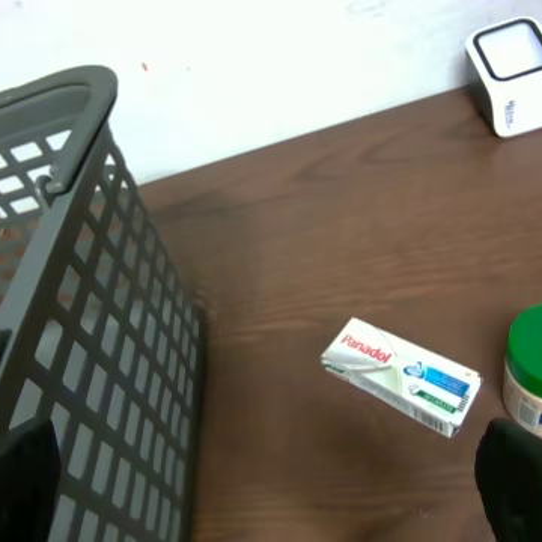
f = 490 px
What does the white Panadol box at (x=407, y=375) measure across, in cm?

~5.1 cm

